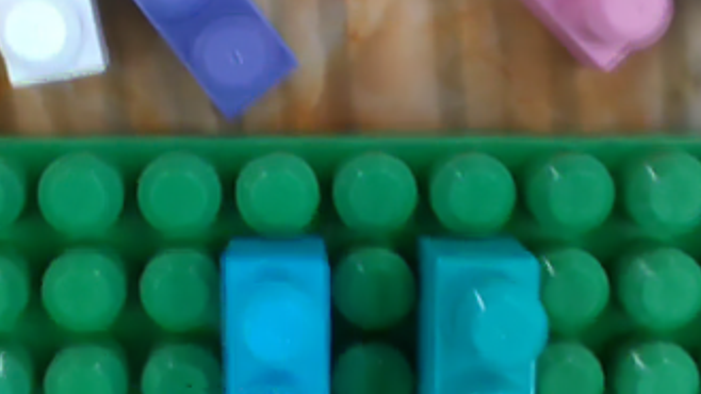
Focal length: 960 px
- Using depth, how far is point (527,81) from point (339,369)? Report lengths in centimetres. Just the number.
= 12.3
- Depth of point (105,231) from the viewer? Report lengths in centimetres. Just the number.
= 31.4
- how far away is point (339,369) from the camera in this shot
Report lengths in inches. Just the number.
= 12.8
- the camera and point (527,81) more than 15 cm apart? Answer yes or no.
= Yes
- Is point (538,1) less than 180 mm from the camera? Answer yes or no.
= No
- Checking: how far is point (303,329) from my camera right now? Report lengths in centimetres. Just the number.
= 28.7
